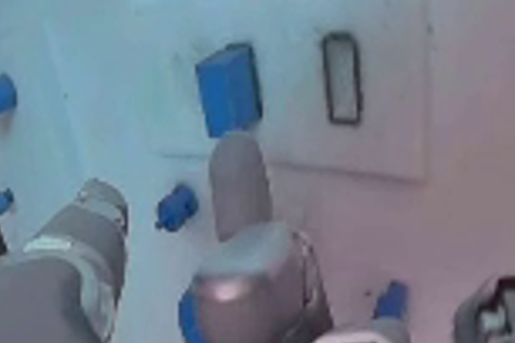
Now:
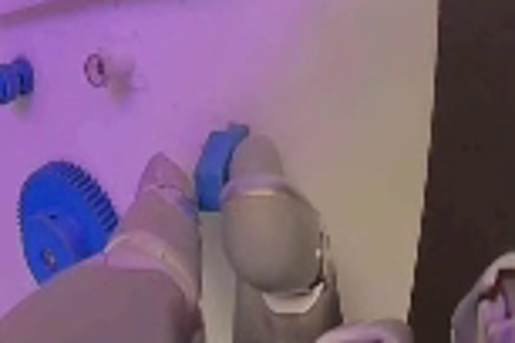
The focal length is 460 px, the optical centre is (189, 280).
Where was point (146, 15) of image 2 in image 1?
[322, 186]
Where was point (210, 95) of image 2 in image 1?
[379, 262]
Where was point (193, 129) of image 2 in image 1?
[360, 284]
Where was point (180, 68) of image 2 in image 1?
[352, 236]
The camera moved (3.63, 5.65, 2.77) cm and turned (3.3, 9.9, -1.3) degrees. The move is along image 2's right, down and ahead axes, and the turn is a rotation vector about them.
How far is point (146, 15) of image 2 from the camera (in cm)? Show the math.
Same point in image 1: (322, 186)
Lens distortion: too large to triangulate
Depth ≈ 15.1 cm
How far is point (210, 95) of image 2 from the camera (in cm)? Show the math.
Same point in image 1: (379, 262)
Lens distortion: too large to triangulate
Depth ≈ 15.3 cm
